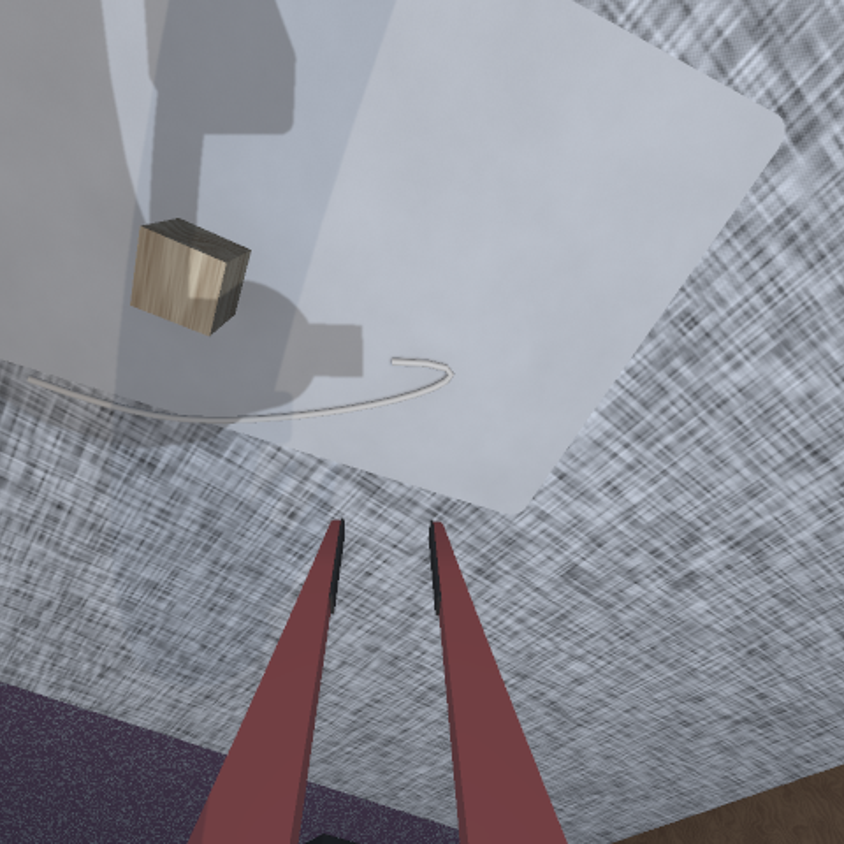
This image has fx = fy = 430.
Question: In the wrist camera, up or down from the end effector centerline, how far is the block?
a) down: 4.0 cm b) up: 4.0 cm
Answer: b

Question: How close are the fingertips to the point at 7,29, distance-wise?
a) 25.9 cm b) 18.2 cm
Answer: a

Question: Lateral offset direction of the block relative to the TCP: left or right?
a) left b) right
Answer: a

